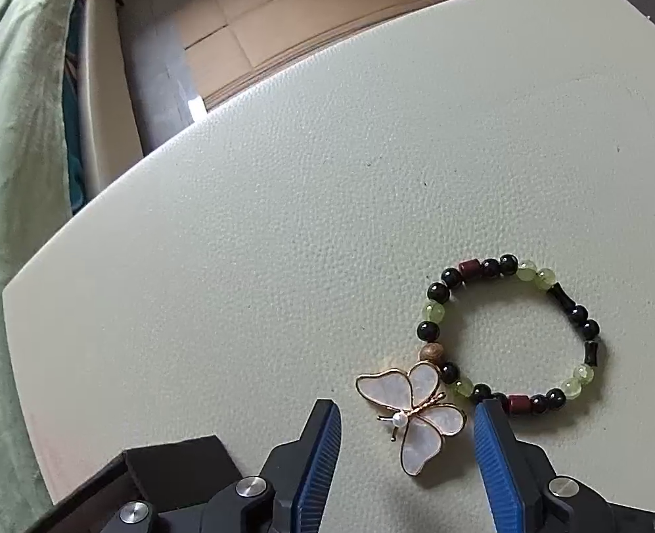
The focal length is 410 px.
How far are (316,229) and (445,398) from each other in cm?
8.2

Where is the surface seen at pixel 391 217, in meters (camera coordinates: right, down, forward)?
(0.025, -0.019, 0.158)

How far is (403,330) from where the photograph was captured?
14.5 centimetres

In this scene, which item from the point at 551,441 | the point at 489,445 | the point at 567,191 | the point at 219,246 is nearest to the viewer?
the point at 489,445

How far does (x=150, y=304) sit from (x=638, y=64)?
0.276 metres

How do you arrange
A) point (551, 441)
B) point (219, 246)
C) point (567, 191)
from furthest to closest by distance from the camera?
point (219, 246) → point (567, 191) → point (551, 441)

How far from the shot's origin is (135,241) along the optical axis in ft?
0.603

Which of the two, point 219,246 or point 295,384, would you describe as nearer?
point 295,384

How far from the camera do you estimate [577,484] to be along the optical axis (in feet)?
0.210

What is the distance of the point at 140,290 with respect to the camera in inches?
6.90

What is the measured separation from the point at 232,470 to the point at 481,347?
10.6 cm

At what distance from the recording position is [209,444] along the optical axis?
0.139 m

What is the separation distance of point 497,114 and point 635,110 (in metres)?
0.074

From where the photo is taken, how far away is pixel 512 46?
0.170m

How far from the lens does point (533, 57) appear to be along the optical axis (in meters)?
0.166

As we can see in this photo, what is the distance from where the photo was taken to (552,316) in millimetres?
133

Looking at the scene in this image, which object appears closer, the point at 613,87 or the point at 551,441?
the point at 551,441

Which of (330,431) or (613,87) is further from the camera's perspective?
(613,87)

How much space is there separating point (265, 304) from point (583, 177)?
0.142 m

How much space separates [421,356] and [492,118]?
0.355 feet

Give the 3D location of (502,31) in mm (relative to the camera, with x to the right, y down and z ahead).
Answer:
(85, -127, 174)

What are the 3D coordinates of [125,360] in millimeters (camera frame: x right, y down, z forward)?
(-95, 40, 168)

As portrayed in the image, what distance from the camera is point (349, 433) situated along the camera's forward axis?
0.454 feet
